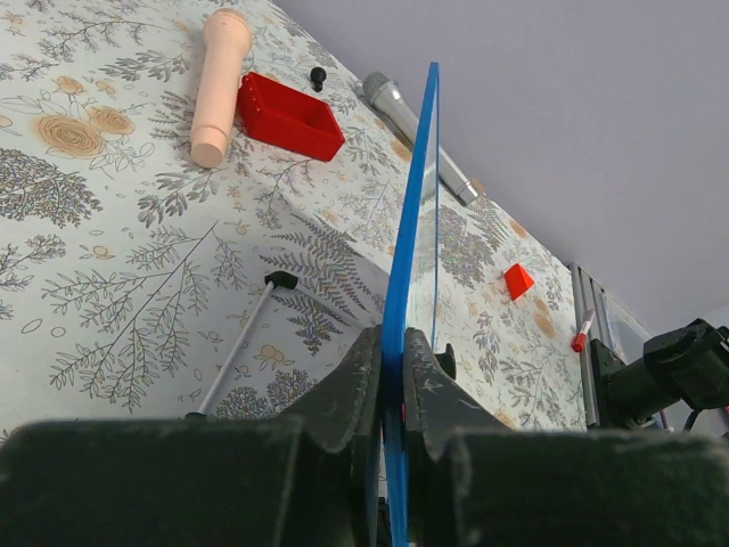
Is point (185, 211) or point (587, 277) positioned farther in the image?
point (587, 277)

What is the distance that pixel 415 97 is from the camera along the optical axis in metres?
0.78

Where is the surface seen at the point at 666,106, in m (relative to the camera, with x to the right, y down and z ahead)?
(0.442, -0.244, 0.684)

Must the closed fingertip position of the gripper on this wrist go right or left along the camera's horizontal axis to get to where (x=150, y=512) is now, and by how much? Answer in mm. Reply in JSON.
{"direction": "left", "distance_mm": 21}

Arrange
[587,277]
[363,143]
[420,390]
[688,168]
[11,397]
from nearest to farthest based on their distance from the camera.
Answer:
[420,390], [11,397], [363,143], [688,168], [587,277]

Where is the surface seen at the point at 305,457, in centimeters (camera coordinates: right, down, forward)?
(-0.5, 1.5, 4.1)

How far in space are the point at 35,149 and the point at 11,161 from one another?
0.02 metres

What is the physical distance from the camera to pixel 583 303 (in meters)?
0.75

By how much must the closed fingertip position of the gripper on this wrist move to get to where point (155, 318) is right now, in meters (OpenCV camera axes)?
(-0.130, 0.006, 0.147)

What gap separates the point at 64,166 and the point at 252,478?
0.36 meters

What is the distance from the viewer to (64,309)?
0.27m

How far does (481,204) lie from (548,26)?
10.52 inches

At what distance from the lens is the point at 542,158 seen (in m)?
0.77

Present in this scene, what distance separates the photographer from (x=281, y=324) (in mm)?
351

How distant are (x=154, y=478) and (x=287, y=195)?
435 millimetres

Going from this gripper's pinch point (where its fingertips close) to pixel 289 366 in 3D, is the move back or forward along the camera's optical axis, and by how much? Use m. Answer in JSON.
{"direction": "forward", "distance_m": 0.182}

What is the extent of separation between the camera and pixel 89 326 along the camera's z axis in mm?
270

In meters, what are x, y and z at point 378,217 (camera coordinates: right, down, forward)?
(0.016, -0.061, 0.532)

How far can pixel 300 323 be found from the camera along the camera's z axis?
1.189 feet

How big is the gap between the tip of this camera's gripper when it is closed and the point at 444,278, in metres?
0.39

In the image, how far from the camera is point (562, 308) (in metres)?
0.69

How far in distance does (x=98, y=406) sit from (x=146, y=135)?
0.23 metres

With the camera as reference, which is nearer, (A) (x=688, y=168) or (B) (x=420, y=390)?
(B) (x=420, y=390)

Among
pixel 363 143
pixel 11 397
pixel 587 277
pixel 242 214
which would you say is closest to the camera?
pixel 11 397

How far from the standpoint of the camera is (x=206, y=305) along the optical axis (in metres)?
0.32

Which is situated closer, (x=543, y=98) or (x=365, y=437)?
(x=365, y=437)

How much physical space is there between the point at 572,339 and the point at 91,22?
24.99 inches
